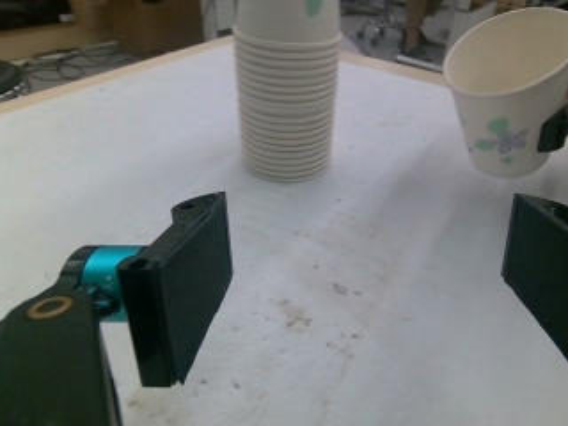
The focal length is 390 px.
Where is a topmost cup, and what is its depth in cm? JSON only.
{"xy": [290, 22], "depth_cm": 22.9}
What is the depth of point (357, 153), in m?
0.340
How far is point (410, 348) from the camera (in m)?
0.188
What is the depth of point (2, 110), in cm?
34.5
